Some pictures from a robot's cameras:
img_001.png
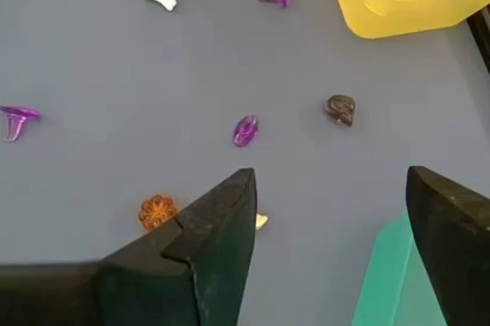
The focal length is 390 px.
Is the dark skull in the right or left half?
Right
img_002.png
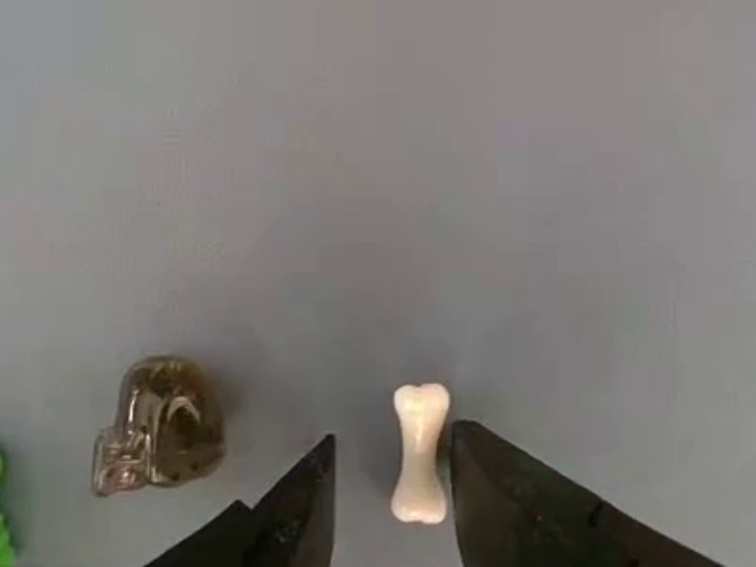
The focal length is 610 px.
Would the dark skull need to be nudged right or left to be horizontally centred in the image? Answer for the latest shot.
Right
